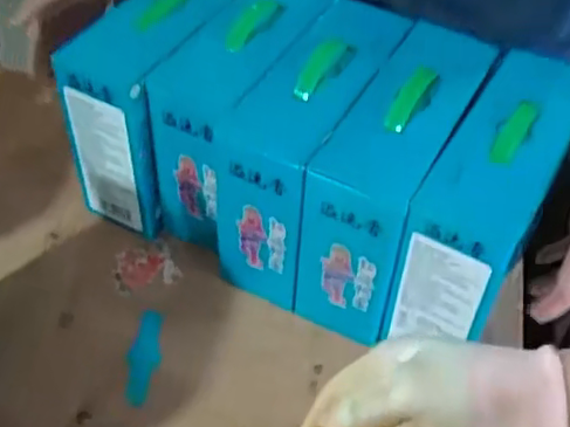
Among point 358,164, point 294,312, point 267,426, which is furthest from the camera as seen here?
point 294,312

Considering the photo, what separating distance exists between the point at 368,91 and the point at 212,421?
0.356 m

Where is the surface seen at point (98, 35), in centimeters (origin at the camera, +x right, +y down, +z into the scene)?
(-18.5, -17.7, 73.1)

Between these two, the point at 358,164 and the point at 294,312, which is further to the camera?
the point at 294,312

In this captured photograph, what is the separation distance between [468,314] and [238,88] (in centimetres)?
30.9

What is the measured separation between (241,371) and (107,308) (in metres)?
0.165

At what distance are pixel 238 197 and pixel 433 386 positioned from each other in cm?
38.0

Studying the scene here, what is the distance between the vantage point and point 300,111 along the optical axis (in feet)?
2.323

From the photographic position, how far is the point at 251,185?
2.214ft

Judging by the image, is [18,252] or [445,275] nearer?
[445,275]

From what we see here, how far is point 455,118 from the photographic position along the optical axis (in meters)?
0.675

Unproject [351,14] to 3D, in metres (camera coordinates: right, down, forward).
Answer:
(0.073, -0.218, 0.792)

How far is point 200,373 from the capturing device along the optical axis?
2.443ft

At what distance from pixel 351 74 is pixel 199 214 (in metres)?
0.225

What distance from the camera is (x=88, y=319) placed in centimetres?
77.6

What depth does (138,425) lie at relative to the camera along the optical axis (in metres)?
0.708

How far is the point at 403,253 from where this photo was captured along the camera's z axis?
65.0 cm

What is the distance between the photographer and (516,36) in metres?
0.916

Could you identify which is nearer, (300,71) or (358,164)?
(358,164)

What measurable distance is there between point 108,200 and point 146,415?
0.852 ft

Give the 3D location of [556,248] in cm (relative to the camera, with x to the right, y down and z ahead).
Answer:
(29.2, 3.8, 76.4)

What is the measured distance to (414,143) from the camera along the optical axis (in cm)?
66.1

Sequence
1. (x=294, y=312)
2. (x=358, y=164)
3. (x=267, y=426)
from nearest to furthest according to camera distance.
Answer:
(x=358, y=164)
(x=267, y=426)
(x=294, y=312)
